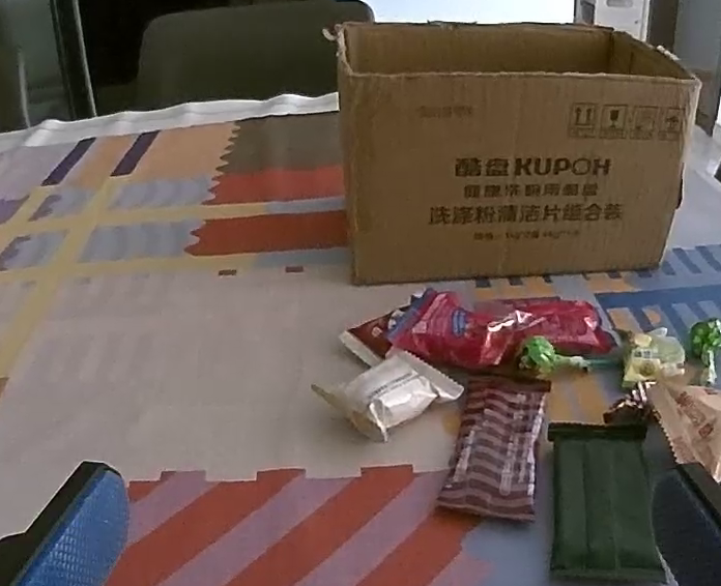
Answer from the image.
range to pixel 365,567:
260 mm
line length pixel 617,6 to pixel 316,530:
3744 mm
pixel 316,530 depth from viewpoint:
277 mm
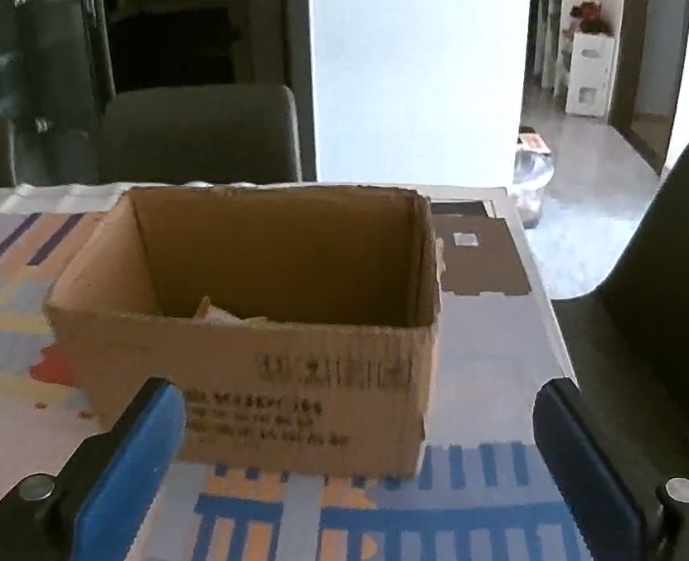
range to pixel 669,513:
65 mm
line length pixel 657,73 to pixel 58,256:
3524 mm
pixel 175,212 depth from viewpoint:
384 mm
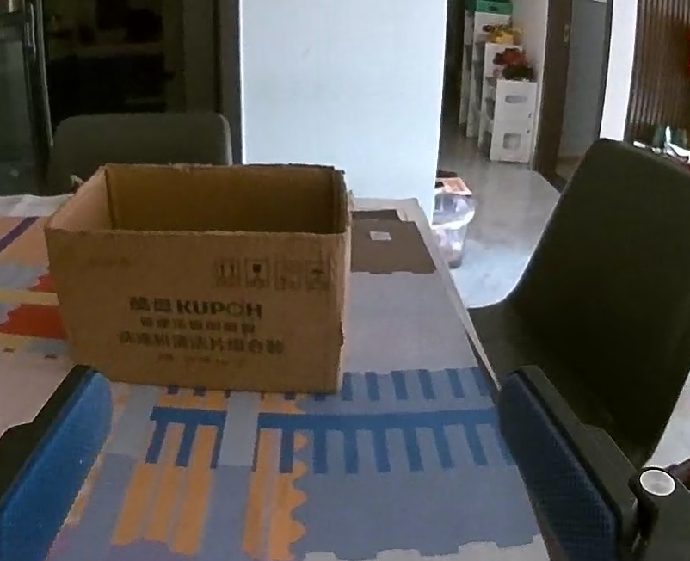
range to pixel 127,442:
370 mm
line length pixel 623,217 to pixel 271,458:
636 mm
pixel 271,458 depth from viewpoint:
373 mm
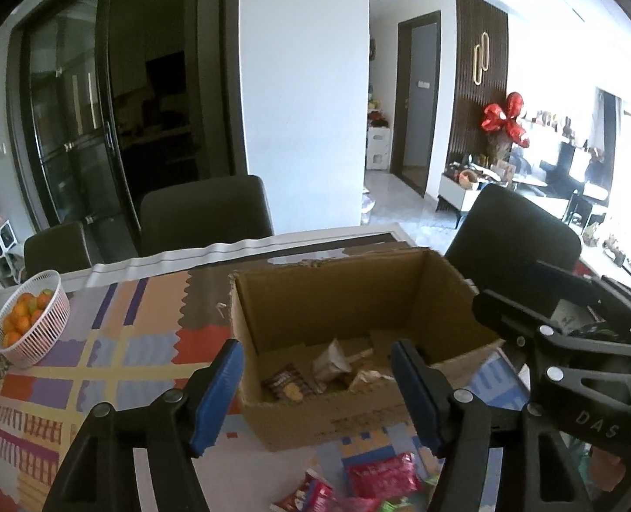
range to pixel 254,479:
210 mm
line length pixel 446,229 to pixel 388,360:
2160 mm
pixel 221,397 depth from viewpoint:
83 mm
